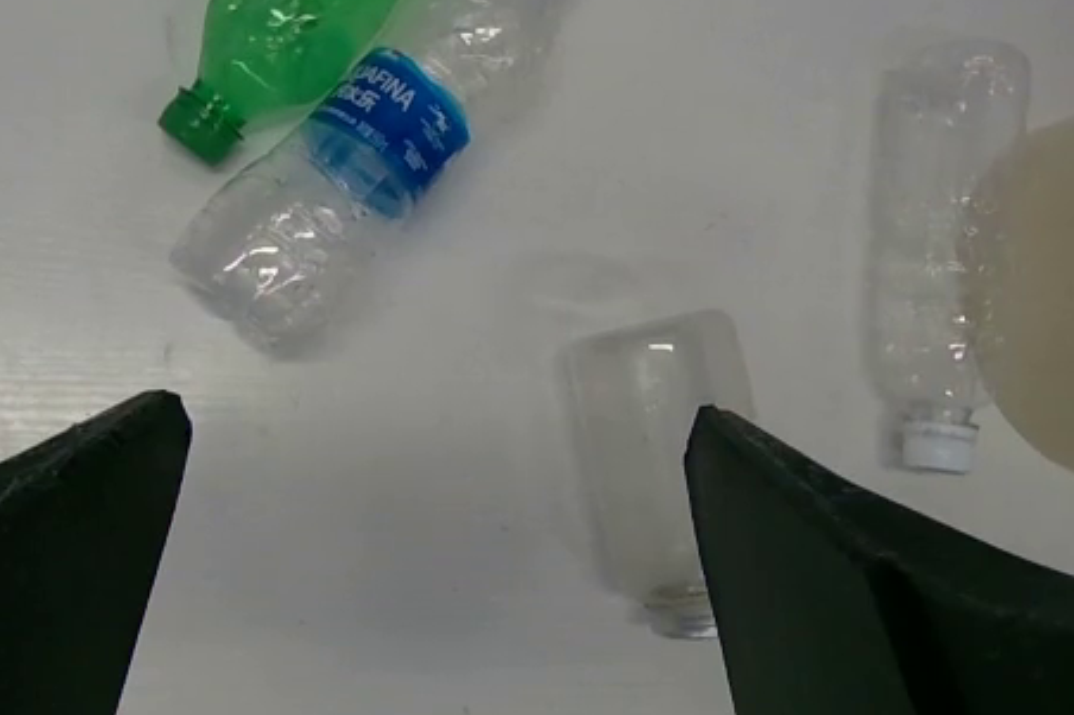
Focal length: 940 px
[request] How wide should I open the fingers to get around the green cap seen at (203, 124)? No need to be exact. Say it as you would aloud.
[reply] three centimetres
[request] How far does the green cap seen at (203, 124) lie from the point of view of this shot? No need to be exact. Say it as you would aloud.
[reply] thirty-six centimetres
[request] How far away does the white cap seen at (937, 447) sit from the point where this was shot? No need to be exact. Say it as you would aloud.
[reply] forty-two centimetres
